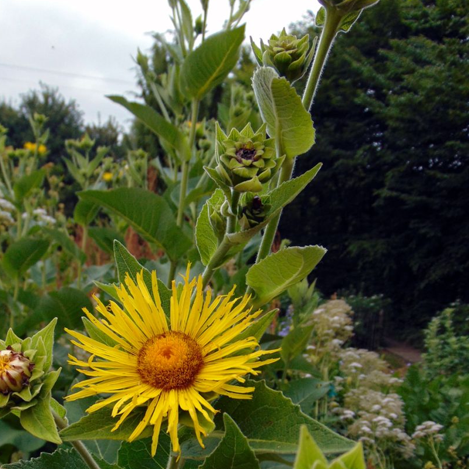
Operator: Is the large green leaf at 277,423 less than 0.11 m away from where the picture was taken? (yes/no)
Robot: no
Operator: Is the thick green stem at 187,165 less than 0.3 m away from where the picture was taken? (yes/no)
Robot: no
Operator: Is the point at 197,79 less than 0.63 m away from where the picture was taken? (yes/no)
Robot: yes
